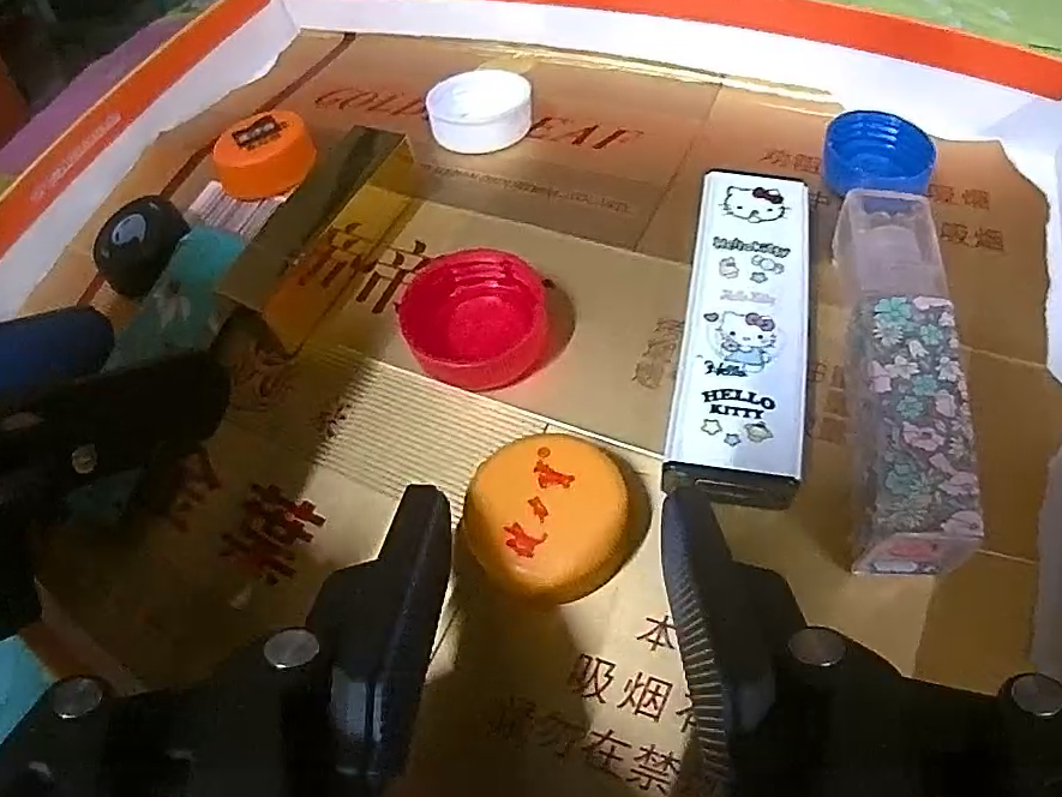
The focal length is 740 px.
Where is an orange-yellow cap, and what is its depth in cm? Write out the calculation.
Position in the image: (549, 514)
Opposite edges: (477, 468), (623, 565)
Size in the image = √((623 − 477)² + (565 − 468)²) = 175 px
Real size ≈ 3.1 cm
Depth = focal length × real size / size in the image = 740 × 3.1 / 175 = 13.1 cm
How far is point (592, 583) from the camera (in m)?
0.122
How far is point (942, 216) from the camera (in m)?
0.173
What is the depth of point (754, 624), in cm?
8.3
